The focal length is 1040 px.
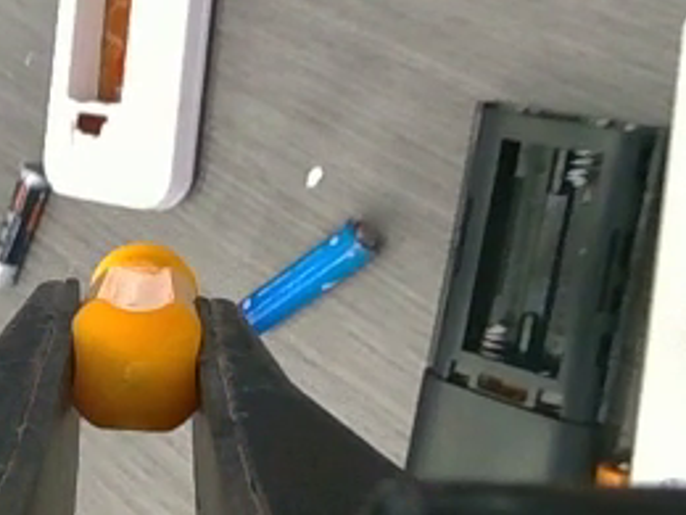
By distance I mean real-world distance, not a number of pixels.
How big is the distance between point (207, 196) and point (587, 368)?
112 mm

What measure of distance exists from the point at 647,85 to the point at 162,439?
160 millimetres

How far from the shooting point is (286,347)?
271 millimetres

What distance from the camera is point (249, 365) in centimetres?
11.0

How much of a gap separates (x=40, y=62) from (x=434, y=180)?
14.0 cm

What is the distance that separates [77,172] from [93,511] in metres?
0.10

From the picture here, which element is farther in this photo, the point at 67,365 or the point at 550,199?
the point at 550,199

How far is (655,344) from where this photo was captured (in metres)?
0.20

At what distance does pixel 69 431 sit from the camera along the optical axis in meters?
0.10

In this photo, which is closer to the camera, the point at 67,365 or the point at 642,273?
the point at 67,365

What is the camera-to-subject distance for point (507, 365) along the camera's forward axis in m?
0.23

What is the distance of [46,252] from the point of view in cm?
31.6

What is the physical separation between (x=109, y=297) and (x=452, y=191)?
0.439 ft

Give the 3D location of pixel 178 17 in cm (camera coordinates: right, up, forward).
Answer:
(-4.3, 6.3, 26.4)

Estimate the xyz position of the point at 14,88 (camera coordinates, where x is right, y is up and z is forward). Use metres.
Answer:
(-0.106, 0.054, 0.321)

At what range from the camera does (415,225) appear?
0.25 meters

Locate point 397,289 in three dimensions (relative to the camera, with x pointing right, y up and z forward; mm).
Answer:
(12, -7, 254)

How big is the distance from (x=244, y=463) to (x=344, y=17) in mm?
190

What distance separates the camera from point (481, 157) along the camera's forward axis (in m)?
0.23

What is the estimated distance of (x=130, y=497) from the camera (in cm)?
30.2
